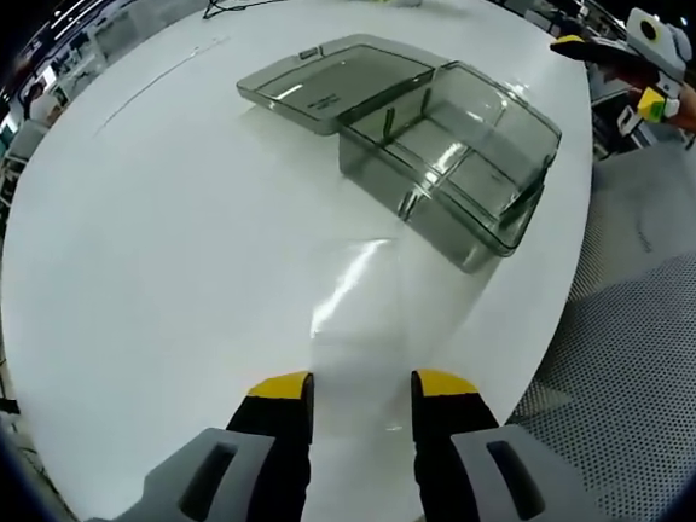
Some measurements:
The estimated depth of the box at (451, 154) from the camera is 17.9cm.
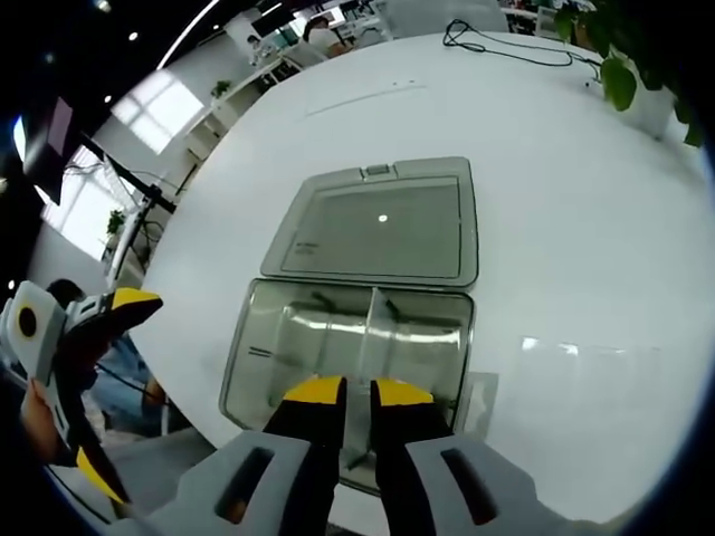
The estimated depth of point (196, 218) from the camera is 43.1cm.
